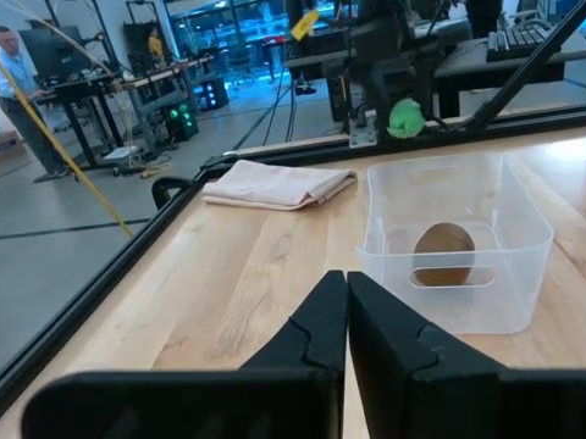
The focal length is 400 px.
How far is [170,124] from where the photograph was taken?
4.435m

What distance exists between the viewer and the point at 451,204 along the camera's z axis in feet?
1.493

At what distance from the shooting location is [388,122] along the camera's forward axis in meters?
0.507

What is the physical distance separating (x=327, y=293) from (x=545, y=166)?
1.887ft

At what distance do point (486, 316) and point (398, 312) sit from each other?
25.8 centimetres

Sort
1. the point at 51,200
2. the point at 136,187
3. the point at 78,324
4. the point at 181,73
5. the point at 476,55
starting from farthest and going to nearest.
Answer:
the point at 181,73 → the point at 51,200 → the point at 136,187 → the point at 476,55 → the point at 78,324

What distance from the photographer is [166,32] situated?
14.532 feet

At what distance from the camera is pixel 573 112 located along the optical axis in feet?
2.206

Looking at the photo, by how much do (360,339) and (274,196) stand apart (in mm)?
523

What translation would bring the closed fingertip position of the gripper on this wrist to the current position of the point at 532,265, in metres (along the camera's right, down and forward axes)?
(0.149, 0.011, 0.152)

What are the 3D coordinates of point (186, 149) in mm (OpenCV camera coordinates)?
(-1082, -714, 4088)

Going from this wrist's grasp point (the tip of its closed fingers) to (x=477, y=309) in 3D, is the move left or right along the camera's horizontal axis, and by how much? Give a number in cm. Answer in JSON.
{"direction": "right", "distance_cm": 12.5}

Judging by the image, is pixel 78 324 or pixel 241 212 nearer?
pixel 78 324

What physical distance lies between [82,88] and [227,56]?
161.8 cm

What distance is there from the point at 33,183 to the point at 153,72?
6.219 ft

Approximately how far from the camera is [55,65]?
12.215 feet

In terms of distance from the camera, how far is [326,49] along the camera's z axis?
117.4cm

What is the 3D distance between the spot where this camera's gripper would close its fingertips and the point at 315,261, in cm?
33.9

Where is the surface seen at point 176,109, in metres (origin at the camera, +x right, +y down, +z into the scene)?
(-1.288, -1.225, 4.457)

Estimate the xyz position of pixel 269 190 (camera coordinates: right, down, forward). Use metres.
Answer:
(-0.037, -0.045, 0.631)

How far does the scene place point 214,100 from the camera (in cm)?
483.6

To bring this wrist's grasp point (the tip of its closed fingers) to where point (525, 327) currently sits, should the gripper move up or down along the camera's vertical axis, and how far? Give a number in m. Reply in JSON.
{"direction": "down", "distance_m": 0.063}

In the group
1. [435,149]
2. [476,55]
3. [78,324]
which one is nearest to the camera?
[78,324]

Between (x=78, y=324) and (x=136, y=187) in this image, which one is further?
(x=136, y=187)

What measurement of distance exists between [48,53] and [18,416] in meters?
4.234

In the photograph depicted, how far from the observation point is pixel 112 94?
4052 mm
